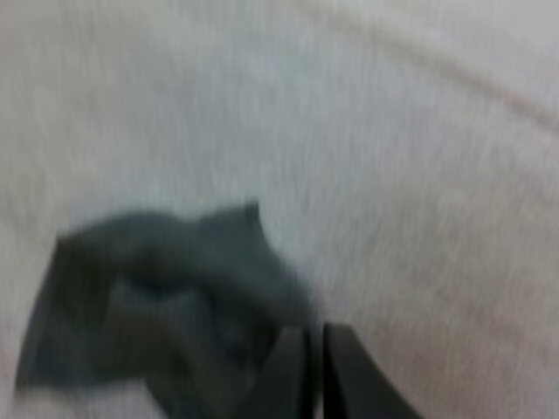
Please report the distance between the lens and pixel (318, 167). (Unit: m) Leave out the unit.
0.405

Estimate depth: the towel at (167, 298). (Unit: m) Leave out the unit.
0.361

Work out how far the towel at (167, 298) is from pixel (83, 200). (Unit: m) Leave out the unit.
0.115

How far is pixel (465, 240) from me, looking through this camera? (Unit: m) Leave out the unit.
0.391

Tell me the distance between pixel (55, 138) and pixel (373, 257). (Unit: m) Leave out the unit.
0.272

How far does pixel (83, 200) lie from the point of view of this shot? (Unit: m) Leave out the unit.
0.414

Report the depth value at pixel (55, 138). (Unit: m) Leave out the unit.
0.436

Let me know the depth of pixel (258, 160). (Unit: m) Leave out the unit.
0.410

